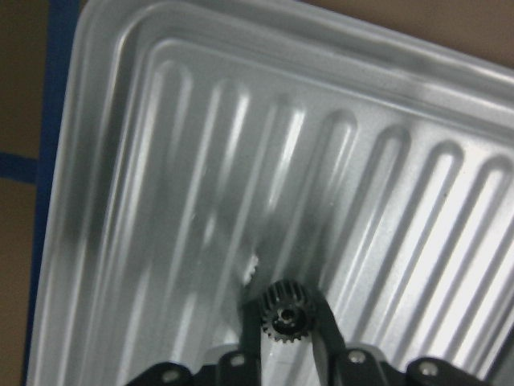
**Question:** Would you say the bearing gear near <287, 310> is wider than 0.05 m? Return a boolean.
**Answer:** false

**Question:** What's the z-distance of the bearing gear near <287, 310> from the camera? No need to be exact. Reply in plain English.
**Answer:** The bearing gear near <287, 310> has a depth from the camera of 14 cm.

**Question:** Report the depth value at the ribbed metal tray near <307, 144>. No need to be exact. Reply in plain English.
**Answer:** Seen from the camera, the ribbed metal tray near <307, 144> lies at a depth of 13 cm.

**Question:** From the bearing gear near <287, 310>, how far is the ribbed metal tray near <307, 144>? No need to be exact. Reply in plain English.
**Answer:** The distance from the bearing gear near <287, 310> to the ribbed metal tray near <307, 144> is 6 cm.

